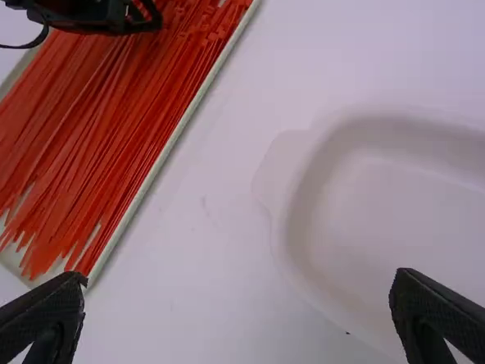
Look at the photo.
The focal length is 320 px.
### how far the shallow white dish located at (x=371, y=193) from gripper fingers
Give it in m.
0.172

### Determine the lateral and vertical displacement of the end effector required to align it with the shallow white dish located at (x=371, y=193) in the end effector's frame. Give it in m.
0.097 to the right / 0.045 down

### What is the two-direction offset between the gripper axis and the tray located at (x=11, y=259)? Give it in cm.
21.5 to the left / 13.4 down

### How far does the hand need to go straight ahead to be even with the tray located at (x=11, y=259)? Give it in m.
0.163

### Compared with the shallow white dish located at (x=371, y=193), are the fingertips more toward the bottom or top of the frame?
bottom

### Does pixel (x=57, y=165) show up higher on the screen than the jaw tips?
yes

